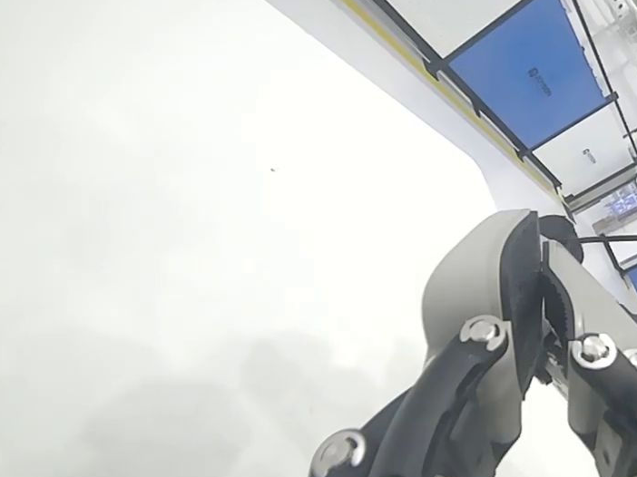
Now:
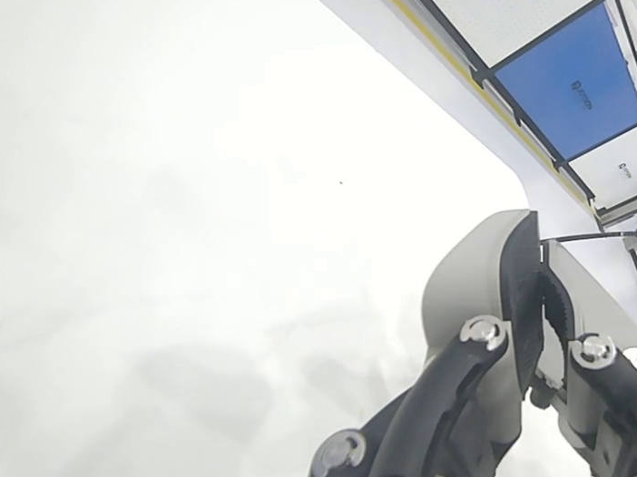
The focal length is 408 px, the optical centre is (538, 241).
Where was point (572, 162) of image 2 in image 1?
[535, 151]
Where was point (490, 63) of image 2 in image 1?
[443, 53]
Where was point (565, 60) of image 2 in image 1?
[520, 46]
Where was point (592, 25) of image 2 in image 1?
[545, 11]
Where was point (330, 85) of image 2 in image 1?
[254, 68]
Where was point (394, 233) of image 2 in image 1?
[338, 222]
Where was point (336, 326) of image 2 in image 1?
[275, 320]
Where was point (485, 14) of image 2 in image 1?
[433, 2]
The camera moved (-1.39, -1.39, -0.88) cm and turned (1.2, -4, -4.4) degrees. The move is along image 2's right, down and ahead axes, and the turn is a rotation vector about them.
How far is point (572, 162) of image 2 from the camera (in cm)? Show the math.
Same point in image 1: (535, 151)
Lens distortion: small
Without the rotation = (535, 151) rotated by (-1.2, 4, 4.4) degrees = (570, 161)
Disparity in x = 570 - 572 = -2 px, too small to triangulate
Estimated depth ≈ 363.1 cm
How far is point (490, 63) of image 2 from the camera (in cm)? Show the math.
Same point in image 1: (443, 53)
Lens distortion: small
Without the rotation = (443, 53) rotated by (-1.2, 4, 4.4) degrees = (487, 60)
Disparity in x = 487 - 490 = -3 px, too small to triangulate
Estimated depth ≈ 255.4 cm
